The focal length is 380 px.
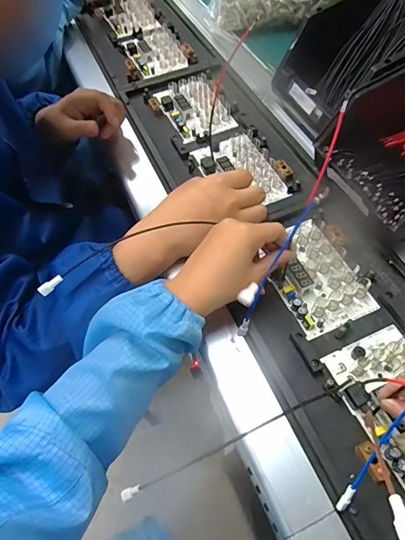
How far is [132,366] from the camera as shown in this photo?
32.7cm

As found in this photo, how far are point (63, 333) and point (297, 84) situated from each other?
0.456 m

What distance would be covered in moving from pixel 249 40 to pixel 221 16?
65mm

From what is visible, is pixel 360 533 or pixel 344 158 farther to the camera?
pixel 344 158

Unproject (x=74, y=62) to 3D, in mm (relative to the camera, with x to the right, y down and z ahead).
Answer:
(-232, -376, 688)

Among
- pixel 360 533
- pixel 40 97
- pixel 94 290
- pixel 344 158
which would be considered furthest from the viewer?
pixel 40 97

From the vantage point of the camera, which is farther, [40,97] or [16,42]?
[40,97]

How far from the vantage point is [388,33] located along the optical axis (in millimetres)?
521

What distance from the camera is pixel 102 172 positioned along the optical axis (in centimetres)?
85.6

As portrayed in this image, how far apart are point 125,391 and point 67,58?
651 millimetres

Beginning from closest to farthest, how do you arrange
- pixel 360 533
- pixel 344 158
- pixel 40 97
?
pixel 360 533
pixel 344 158
pixel 40 97

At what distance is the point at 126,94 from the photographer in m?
0.630

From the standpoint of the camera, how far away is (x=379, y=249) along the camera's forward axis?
444mm

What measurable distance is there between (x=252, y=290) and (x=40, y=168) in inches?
18.75

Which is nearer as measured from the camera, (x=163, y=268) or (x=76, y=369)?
(x=76, y=369)

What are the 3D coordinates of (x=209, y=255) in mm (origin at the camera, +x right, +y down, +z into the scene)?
(7, -14, 356)

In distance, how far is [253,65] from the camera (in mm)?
644

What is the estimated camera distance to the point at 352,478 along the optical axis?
0.334 metres

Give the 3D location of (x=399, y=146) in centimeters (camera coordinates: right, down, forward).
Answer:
(25.0, -15.6, 48.2)

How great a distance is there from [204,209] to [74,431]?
0.806ft

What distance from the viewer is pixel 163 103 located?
60.9 centimetres

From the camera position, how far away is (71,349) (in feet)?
1.353

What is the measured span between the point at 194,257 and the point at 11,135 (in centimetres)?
36.1
